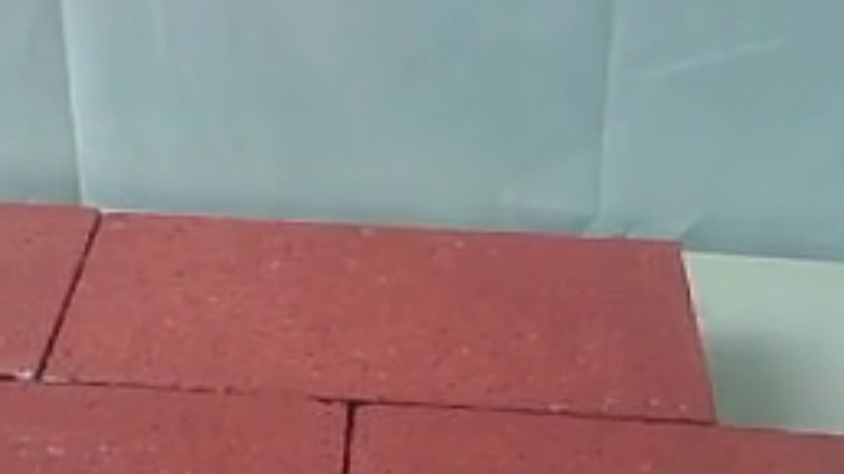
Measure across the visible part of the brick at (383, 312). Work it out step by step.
Physical span ~ 23.3 cm
Opposite edges: (77, 295), (694, 331)
Span in pixels = sqrt((694 - 77)**2 + (331 - 295)**2) = 618 px
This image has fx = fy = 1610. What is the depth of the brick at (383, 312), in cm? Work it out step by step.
Depth = focal length * physical span / span in pixels = 1610 * 23.3 / 618 = 60.7 cm
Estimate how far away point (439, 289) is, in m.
0.624
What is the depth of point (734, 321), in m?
0.694
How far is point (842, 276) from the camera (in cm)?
72.3
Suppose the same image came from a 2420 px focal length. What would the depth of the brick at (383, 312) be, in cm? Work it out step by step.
Depth = focal length * physical span / span in pixels = 2420 * 23.3 / 618 = 91.2 cm
